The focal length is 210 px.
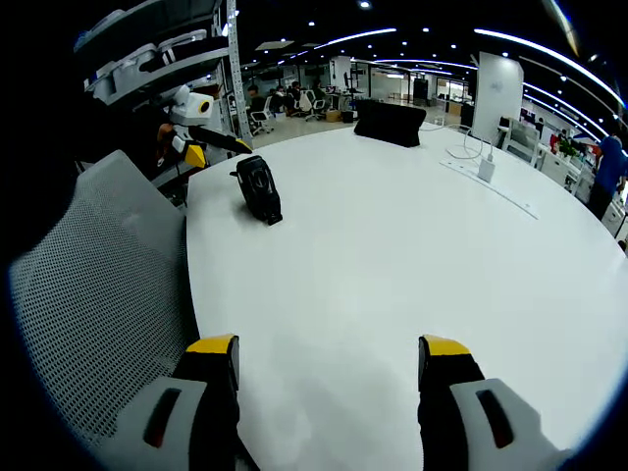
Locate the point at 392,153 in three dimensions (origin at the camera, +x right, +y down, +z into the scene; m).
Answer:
(0.188, -0.233, 0.494)

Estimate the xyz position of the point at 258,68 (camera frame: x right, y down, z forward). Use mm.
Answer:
(-1679, -4614, 3924)

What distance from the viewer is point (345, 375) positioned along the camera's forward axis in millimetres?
143

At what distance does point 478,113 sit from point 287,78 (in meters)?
4.99

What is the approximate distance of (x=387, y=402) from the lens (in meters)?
0.12

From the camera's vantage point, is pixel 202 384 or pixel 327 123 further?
pixel 327 123

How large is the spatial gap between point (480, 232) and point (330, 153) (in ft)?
1.32

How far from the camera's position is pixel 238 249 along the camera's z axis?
0.26 metres

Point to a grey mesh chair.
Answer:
(99, 276)

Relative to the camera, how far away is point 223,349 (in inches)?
3.21

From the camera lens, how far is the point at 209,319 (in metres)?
0.19

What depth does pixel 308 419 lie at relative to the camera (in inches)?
4.56

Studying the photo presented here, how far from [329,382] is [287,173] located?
40.0cm

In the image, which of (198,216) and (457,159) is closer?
(198,216)

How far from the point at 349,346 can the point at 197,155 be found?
316 millimetres

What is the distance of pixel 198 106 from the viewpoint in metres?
0.28

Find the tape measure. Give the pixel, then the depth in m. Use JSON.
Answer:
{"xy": [260, 189], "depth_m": 0.281}

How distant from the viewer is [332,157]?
19.14 inches

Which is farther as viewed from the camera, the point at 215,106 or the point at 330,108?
the point at 330,108
